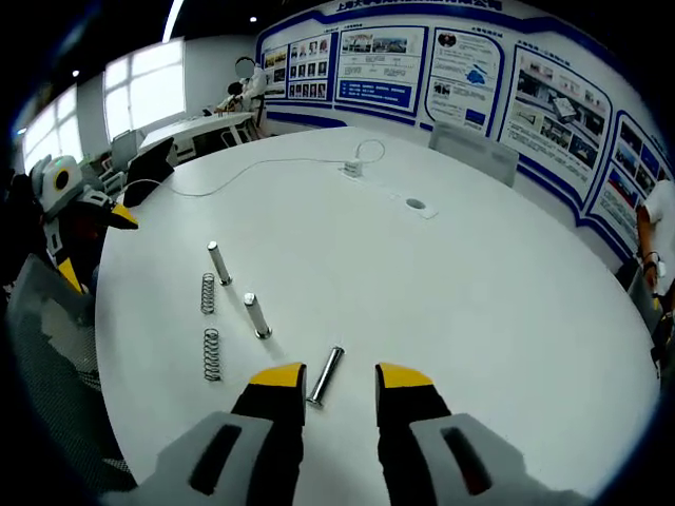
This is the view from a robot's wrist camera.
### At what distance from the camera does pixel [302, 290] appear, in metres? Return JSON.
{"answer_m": 0.25}

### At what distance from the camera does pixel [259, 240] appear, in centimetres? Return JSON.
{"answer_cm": 30}

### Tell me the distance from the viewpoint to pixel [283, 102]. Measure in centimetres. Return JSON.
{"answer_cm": 303}

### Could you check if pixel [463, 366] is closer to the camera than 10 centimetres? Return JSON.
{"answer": false}

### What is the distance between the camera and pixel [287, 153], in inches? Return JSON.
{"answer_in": 24}

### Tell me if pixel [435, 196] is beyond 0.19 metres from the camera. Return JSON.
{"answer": true}

